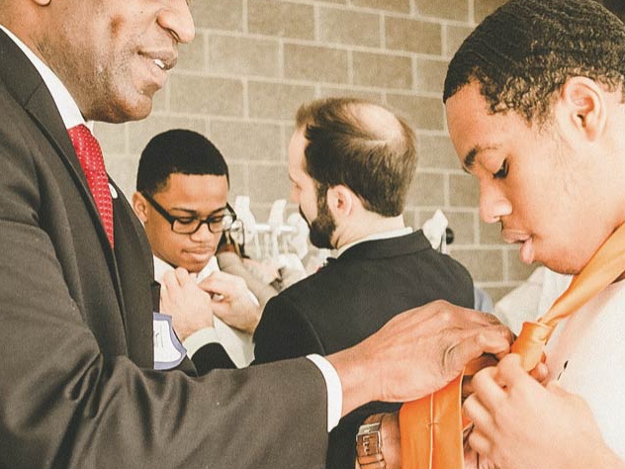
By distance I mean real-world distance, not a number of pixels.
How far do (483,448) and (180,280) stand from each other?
171 cm

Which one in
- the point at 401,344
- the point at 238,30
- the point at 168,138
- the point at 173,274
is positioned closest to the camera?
the point at 401,344

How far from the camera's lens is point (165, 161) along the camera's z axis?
11.2 ft

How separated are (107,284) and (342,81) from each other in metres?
4.89

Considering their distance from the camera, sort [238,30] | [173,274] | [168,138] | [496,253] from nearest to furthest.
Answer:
[173,274], [168,138], [238,30], [496,253]

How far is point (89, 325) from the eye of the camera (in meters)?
1.38

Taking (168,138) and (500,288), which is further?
(500,288)

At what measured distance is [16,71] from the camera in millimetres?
1404

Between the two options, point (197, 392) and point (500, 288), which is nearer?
point (197, 392)

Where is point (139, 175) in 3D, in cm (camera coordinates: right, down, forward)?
(-57, -20, 351)

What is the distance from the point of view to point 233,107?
5.69 metres

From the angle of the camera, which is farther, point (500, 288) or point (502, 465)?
point (500, 288)

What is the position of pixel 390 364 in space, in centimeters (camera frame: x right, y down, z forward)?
(10, 17, 139)

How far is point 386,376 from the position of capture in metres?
1.39

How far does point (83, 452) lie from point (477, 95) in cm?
67

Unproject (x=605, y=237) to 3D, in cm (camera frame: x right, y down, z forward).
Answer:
(38, 0, 135)

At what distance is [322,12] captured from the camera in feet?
20.0

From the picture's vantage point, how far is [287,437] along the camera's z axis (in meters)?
1.30

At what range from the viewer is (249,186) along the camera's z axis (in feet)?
18.7

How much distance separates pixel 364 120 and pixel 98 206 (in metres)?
1.28

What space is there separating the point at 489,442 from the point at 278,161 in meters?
4.63

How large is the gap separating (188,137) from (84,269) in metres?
2.11

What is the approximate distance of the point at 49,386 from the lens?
1.17 m
